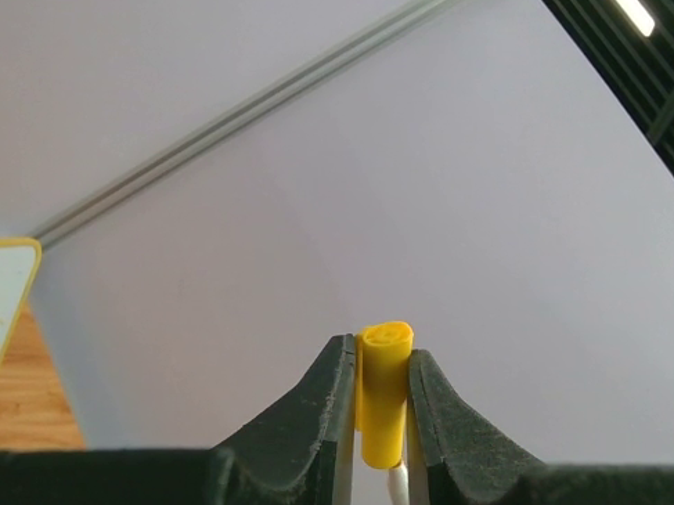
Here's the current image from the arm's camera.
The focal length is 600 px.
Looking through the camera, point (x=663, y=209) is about 30.9 inches away.
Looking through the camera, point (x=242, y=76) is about 37.0 inches away.
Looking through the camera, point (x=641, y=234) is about 31.0 inches away.
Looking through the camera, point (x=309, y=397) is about 4.1 inches away.
